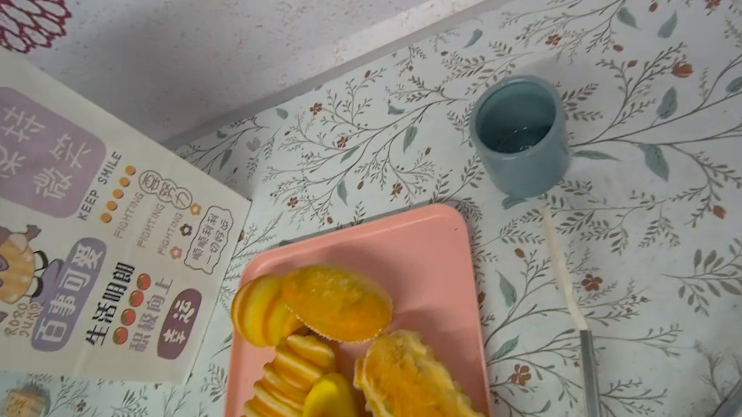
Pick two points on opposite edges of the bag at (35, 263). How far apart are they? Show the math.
Real size ≈ 22.1 cm
Edges: (26, 371), (51, 78)
Apparent size = √((51 − 26)² + (371 − 78)²) = 294 px
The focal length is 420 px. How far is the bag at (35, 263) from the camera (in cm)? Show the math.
Distance from the camera = focal length × real size / apparent size = 420 × 22.1 / 294 = 31.6 cm
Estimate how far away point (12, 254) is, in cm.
31.9
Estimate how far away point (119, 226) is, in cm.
38.8
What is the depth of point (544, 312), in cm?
34.4
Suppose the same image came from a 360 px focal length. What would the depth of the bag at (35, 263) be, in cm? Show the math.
Distance from the camera = focal length × real size / apparent size = 360 × 22.1 / 294 = 27.1 cm
